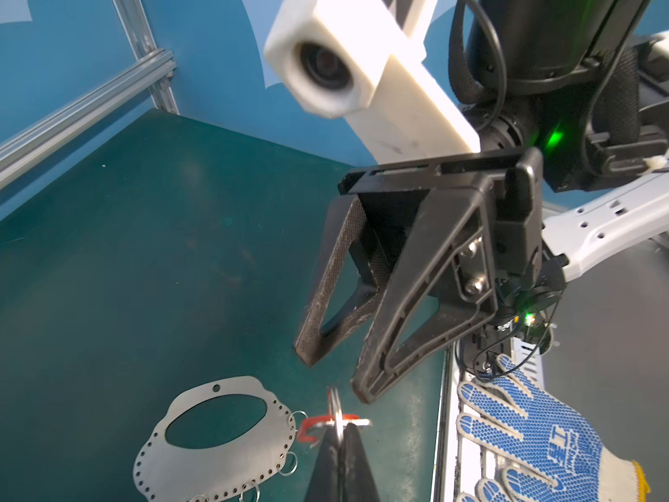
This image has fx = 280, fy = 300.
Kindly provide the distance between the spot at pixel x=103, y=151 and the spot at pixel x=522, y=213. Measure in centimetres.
About 71.4 centimetres apart.

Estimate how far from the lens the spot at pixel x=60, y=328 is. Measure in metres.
Roughly 0.363 metres from the viewpoint.

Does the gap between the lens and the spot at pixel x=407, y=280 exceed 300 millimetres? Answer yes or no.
no

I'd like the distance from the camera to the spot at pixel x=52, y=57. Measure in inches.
Maybe 19.0 inches.

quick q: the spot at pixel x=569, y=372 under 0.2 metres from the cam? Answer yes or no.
no

